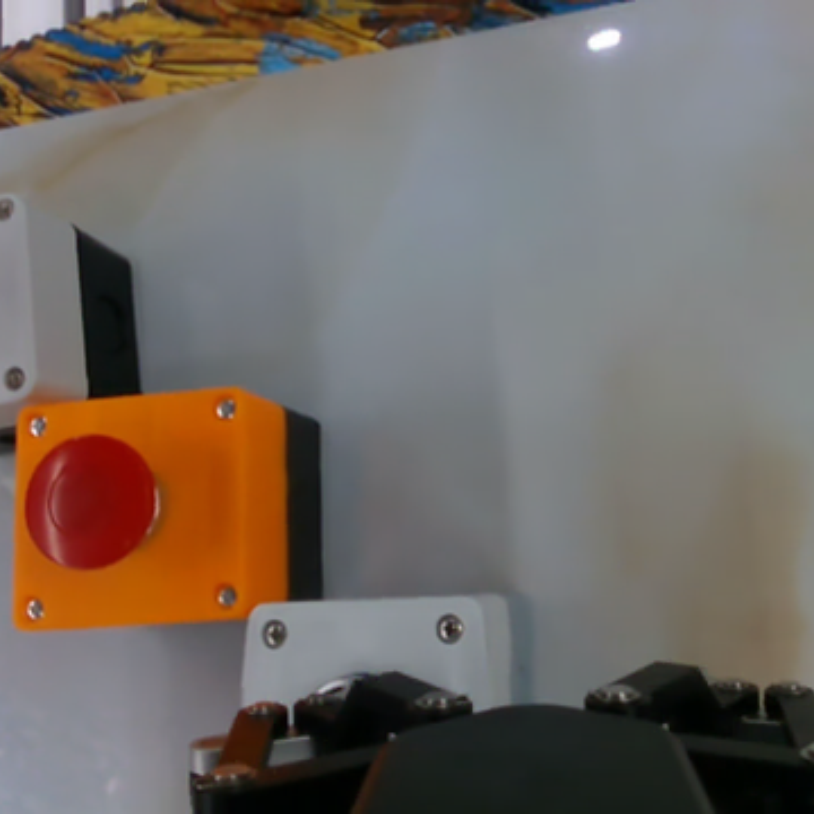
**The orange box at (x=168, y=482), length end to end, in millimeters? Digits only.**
101

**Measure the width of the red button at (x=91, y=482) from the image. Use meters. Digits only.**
0.040

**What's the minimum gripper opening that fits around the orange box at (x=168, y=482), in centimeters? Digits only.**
7.1

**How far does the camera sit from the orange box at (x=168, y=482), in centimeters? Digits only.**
32.1

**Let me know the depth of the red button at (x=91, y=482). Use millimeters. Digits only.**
304

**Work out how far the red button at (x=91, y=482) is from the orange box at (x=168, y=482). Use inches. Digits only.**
0.9

